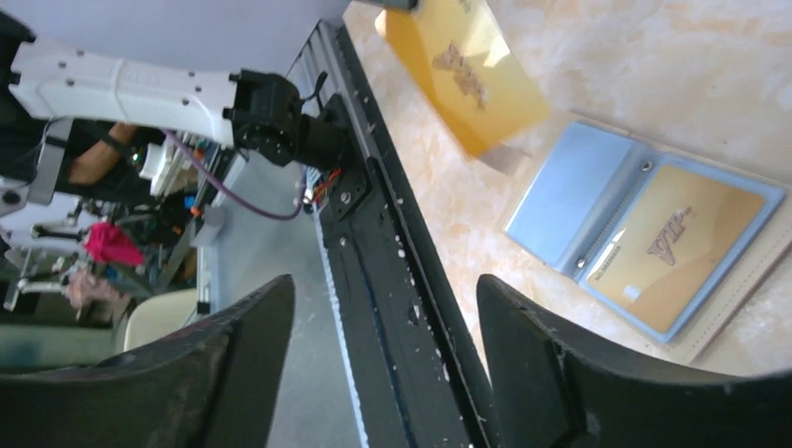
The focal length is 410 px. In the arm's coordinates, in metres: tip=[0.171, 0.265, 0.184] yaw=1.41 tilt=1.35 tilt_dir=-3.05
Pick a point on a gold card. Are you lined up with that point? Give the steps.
Gold card: at (691, 215)
Going straight down, the gripper lands at: (586, 325)
Offset right in the picture ≈ 0.072 m
Offset up in the picture ≈ 0.052 m
Picture right, in the arm's axes = (cos(yaw), sin(yaw)) = (cos(1.41), sin(1.41)) = (0.160, 0.987)
Picture up, in the arm's axes = (-sin(yaw), cos(yaw)) = (-0.987, 0.160)
Move = offset right × picture right + offset up × picture up = 0.072 × (0.160, 0.987) + 0.052 × (-0.987, 0.160) = (-0.040, 0.079) m
Target = tip + move = (0.171, 0.265) + (-0.040, 0.079) = (0.131, 0.344) m
Distance to move = √((-0.040)² + 0.079²) = 0.089 m
Lined up (within 0.02 m)? 0.089 ≥ 0.02, so no
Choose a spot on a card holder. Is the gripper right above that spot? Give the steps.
Card holder: at (639, 218)
Going straight down, the gripper lands at: (586, 325)
Offset right in the picture ≈ 0.045 m
Offset up in the picture ≈ 0.058 m
Picture right, in the arm's axes = (cos(yaw), sin(yaw)) = (cos(1.41), sin(1.41)) = (0.160, 0.987)
Picture up, in the arm's axes = (-sin(yaw), cos(yaw)) = (-0.987, 0.160)
Move = offset right × picture right + offset up × picture up = 0.045 × (0.160, 0.987) + 0.058 × (-0.987, 0.160) = (-0.050, 0.054) m
Target = tip + move = (0.171, 0.265) + (-0.050, 0.054) = (0.121, 0.319) m
Distance to move = √((-0.050)² + 0.054²) = 0.074 m
Lined up (within 0.02 m)? 0.074 ≥ 0.02, so no
